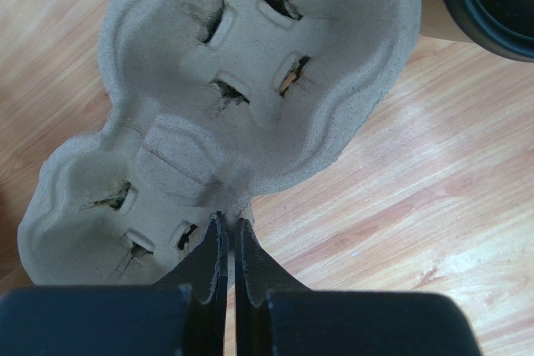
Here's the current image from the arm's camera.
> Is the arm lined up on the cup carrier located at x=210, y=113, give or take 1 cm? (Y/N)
N
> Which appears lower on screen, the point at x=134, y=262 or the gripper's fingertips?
the point at x=134, y=262
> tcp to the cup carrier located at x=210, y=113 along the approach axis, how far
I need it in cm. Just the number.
4.2
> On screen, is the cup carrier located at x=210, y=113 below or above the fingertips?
above
